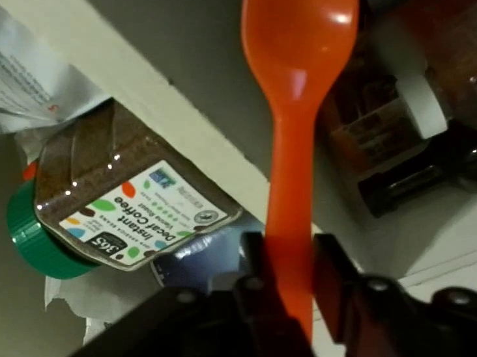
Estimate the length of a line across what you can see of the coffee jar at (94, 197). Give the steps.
True span: about 8.5 cm
Opposite edges: (41, 151), (158, 254)
Apparent span = sqrt((158 - 41)^2 + (254 - 151)^2) = 156 px
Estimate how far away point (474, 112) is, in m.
0.259
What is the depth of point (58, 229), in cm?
24.6
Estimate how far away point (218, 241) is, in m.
0.376
